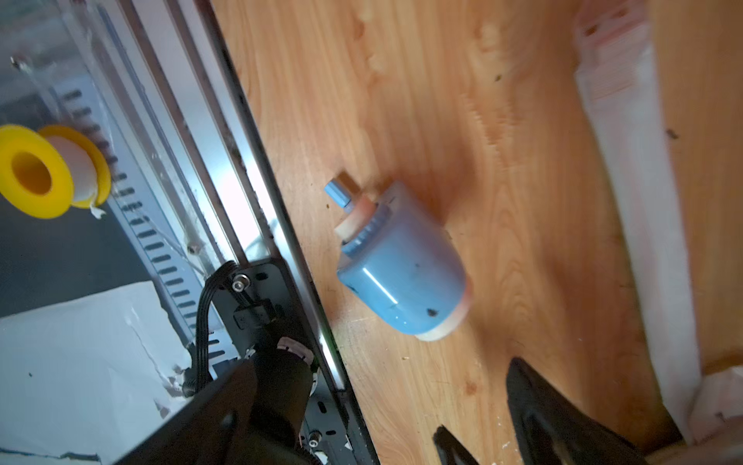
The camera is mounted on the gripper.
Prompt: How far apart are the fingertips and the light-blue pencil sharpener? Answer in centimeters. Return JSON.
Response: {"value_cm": 4.7}

